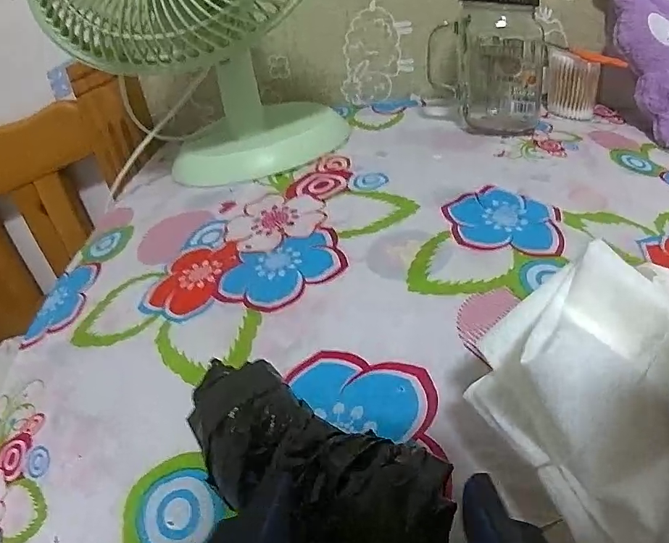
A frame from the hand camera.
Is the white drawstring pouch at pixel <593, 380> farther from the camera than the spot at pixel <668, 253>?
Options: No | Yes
No
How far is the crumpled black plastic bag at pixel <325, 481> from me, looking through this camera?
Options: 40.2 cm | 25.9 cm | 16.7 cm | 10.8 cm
10.8 cm
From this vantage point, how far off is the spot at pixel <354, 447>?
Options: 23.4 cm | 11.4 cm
11.4 cm
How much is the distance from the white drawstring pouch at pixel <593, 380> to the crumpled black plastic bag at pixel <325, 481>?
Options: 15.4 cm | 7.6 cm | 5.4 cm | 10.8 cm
7.6 cm
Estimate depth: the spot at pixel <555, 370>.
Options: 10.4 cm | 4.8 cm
10.4 cm
